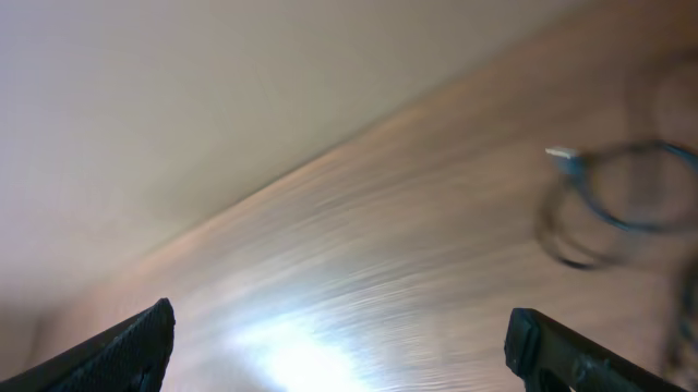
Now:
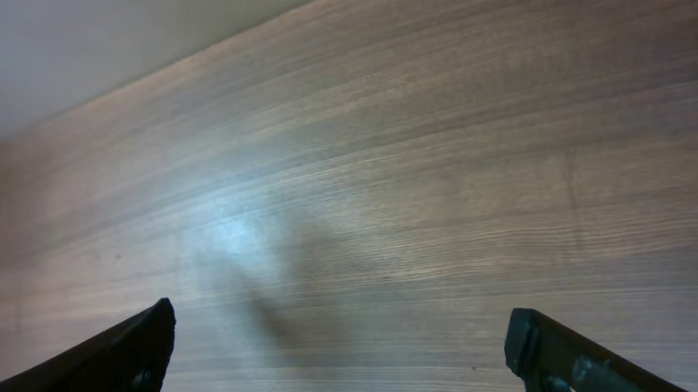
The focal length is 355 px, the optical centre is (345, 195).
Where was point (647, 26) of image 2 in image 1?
[487, 198]
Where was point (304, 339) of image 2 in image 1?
out of view
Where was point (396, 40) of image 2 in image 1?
[319, 215]
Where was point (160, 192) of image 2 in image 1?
hidden
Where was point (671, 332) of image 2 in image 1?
out of view
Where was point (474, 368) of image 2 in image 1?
out of view
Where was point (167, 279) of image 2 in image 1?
out of view
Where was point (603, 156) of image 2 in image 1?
[465, 313]
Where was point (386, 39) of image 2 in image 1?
[312, 214]
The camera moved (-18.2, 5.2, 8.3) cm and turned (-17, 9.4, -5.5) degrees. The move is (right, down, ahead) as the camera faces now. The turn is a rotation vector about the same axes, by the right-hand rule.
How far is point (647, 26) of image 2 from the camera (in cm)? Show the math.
Match in image 1: (487, 198)
Lens distortion: small
Corrected for the turn = (487, 198) rotated by (17, -9.4, 5.5) degrees = (431, 103)
Shift in x = 431 − 647 = -216 px
Pixels from centre = 431 − 345 = 86 px
Depth = (focal length × move right − pixels from centre × move ahead) ÷ shift = (355 × (-18.2) − 86 × 8.3) ÷ (-216) = (-6461 − 713.8) ÷ (-216) = -7174.8 ÷ (-216) = 33.2 cm
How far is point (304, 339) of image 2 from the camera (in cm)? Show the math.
Match in image 1: out of view, so can't triangulate
Depth by eye ≈ 39.8 cm
